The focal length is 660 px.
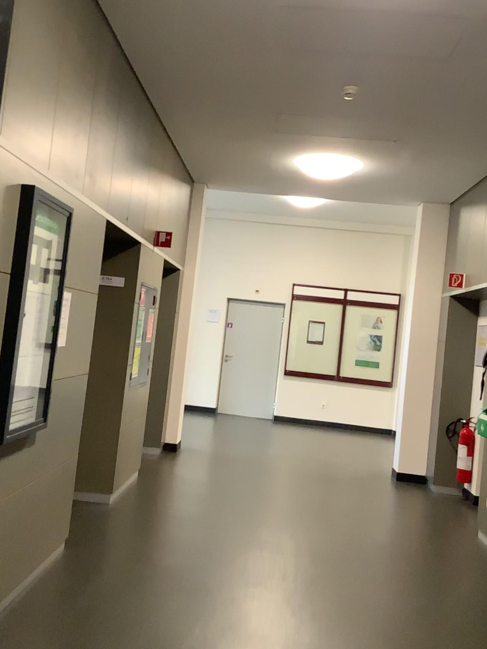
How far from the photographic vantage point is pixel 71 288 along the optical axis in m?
3.61

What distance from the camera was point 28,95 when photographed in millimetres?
2746

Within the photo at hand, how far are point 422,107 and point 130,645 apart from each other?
12.0 feet

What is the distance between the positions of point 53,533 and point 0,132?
88.1 inches

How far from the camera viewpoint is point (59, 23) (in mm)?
2994

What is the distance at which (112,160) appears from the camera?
13.7 ft

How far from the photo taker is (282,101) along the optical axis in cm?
457

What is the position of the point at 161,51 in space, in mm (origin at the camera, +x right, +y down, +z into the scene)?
(-495, -1656, 3952)

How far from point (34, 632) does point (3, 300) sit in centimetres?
150

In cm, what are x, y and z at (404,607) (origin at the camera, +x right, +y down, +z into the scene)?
(90, 158, 379)

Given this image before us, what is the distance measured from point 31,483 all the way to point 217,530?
1811 mm

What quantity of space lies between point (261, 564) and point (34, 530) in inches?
58.5

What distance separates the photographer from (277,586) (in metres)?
3.88

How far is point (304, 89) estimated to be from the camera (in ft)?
14.1

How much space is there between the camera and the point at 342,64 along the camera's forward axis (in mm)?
3873

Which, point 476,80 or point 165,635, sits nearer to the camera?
point 165,635

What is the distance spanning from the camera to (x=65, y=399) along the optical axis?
371cm

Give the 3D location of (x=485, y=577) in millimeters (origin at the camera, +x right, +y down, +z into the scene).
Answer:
(1602, 1674, 4518)

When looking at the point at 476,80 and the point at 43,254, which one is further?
the point at 476,80

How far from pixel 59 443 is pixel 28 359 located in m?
0.81
